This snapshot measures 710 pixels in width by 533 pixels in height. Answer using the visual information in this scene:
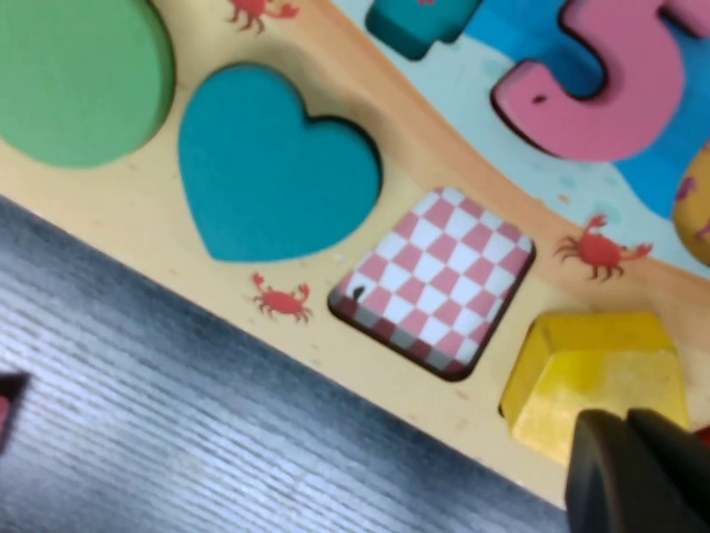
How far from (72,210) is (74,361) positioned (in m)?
0.04

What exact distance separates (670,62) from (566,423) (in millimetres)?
69

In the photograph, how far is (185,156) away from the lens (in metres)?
0.12

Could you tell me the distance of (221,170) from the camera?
12.3cm

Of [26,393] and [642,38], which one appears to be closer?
[642,38]

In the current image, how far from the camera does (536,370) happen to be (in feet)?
0.43

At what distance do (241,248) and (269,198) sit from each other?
0.01m

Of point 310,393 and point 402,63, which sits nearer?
point 402,63

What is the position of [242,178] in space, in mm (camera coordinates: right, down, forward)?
(-19, -18, 123)

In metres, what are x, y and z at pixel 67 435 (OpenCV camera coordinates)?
(-0.064, 0.037, 0.155)

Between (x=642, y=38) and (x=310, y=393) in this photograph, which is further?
(x=310, y=393)

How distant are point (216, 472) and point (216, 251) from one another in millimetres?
59

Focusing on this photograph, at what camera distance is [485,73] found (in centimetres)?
11.9

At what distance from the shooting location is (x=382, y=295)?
0.453 ft

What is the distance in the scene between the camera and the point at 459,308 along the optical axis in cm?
13.9

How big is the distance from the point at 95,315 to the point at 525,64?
99 millimetres

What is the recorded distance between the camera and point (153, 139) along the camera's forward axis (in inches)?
4.99

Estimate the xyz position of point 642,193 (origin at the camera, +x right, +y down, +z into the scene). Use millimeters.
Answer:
(55, -15, 126)

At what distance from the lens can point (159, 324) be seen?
0.474 feet

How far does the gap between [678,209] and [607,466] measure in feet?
0.19

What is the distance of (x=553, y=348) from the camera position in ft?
0.42
